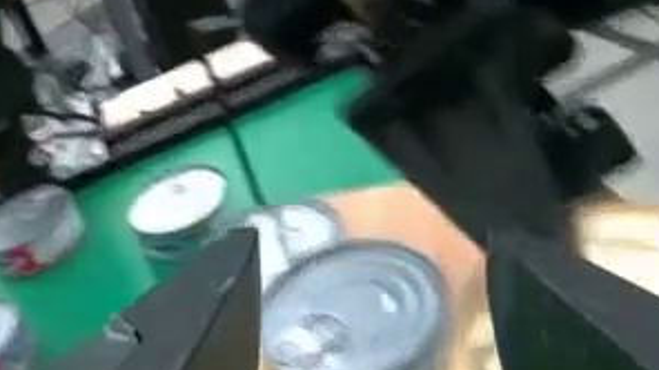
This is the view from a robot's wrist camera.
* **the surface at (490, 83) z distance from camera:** 8.3 inches
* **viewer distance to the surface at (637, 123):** 86.9 inches
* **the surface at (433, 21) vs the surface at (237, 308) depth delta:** 4.6 inches
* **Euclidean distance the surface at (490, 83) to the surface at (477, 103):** 0.3 inches
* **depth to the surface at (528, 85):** 8.4 inches
